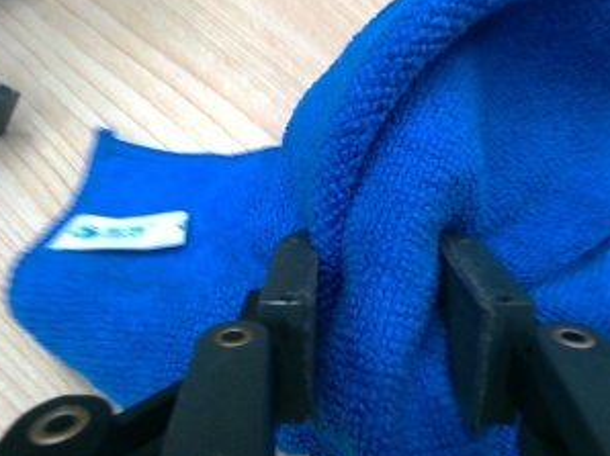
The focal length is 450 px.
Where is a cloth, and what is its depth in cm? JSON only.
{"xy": [518, 123], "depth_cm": 10.3}
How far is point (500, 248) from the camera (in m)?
0.11
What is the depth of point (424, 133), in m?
0.08
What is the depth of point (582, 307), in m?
0.10
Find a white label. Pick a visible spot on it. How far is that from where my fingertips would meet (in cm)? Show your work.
Where the fingertips would meet: at (372, 262), depth ≈ 11.2 cm
White label: at (121, 232), depth ≈ 13.6 cm
Ahead = object depth − fingertip depth = 13.6 − 11.2 = 2.4 cm
Right of the fingertips ≈ -7.5 cm
Down from the fingertips ≈ -0.8 cm
Total distance = √(ahead² + right² + down²) = √(2.4² + (-7.5)² + (-0.8)²) = 7.9 cm
